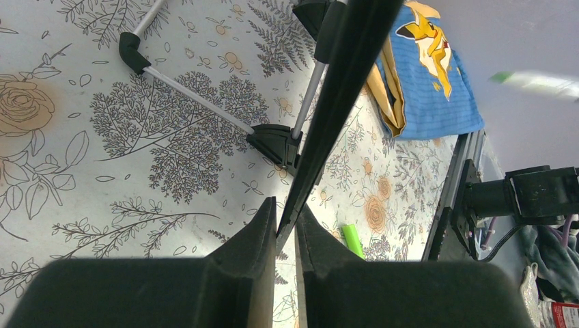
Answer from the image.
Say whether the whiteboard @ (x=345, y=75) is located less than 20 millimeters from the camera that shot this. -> no
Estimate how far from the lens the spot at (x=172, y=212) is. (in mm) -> 181
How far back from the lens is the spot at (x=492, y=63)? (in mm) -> 665
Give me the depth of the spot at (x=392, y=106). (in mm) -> 378
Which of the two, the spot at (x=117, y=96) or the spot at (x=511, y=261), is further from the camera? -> spot at (x=511, y=261)
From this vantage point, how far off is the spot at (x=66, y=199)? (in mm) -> 147
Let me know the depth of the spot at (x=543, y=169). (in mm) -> 448
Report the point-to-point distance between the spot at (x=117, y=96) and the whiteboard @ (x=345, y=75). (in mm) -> 170
